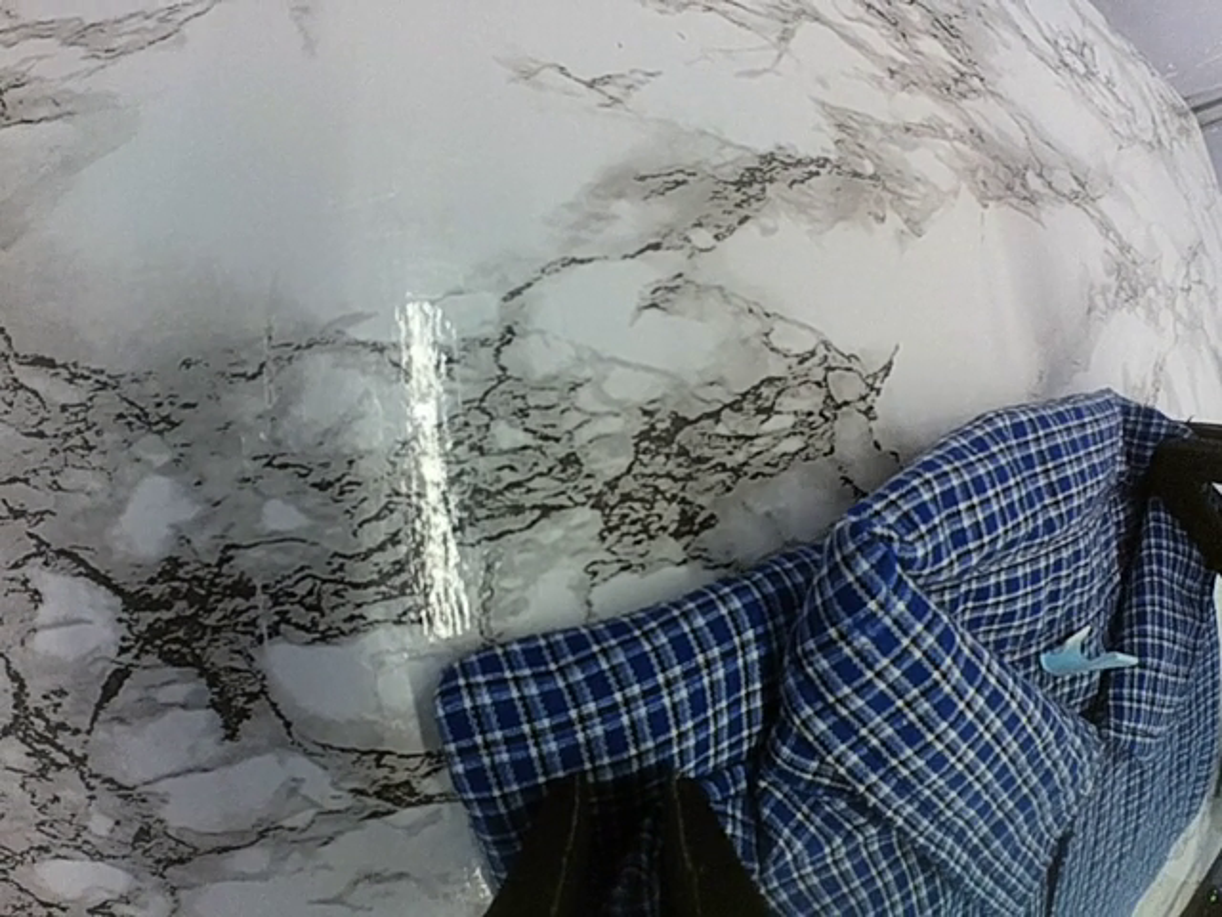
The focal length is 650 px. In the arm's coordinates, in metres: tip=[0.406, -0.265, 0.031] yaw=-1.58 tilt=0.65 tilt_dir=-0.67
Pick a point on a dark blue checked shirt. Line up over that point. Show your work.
Dark blue checked shirt: pixel (892, 763)
Going straight down, the gripper lands at: (620, 799)
Offset right in the image ≈ 0.047 m
Offset up in the image ≈ -0.001 m
Image right, in the arm's axes = (cos(yaw), sin(yaw)) = (cos(-1.58), sin(-1.58)) = (-0.009, -1.000)
Image up, in the arm's axes = (-sin(yaw), cos(yaw)) = (1.000, -0.009)
Move = offset right * image right + offset up * image up = 0.047 * (-0.009, -1.000) + (-0.001) * (1.000, -0.009) = (-0.001, -0.047) m
New position = tip + move = (0.406, -0.265) + (-0.001, -0.047) = (0.405, -0.312) m
Distance to move = sqrt((-0.001)^2 + (-0.047)^2) = 0.047 m
Lined up before moving (within 0.02 m)? 0.047 >= 0.02, so no
